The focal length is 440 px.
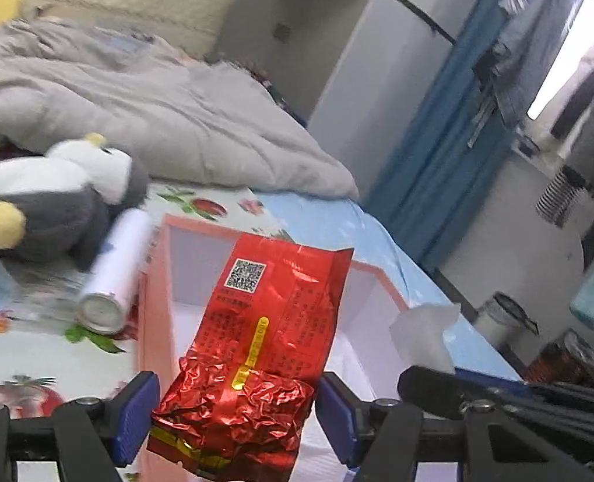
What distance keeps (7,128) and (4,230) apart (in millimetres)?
304

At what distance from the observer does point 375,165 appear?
259.4 cm

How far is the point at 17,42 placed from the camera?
0.791 meters

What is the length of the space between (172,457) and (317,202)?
3.072ft

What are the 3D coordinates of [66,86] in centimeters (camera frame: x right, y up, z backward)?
(-43.8, 31.6, -73.5)

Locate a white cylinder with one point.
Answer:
[118,274]

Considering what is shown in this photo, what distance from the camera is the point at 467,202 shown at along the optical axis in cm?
233.0

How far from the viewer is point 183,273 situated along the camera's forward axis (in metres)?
0.507

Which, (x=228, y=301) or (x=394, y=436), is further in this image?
(x=228, y=301)

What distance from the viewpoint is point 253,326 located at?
15.4 cm

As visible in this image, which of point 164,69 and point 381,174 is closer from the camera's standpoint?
point 164,69

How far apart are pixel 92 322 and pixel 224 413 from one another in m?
0.351

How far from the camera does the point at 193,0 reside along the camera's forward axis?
1.802m

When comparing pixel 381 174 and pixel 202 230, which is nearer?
pixel 202 230

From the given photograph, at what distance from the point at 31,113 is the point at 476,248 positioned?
235.2 cm

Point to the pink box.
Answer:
[156,323]

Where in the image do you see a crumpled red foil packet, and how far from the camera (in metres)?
(269, 333), 0.152 metres

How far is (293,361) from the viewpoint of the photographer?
0.146 metres

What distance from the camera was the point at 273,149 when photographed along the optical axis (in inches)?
39.09

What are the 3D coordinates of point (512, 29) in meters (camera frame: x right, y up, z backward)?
(0.784, 0.758, -1.289)
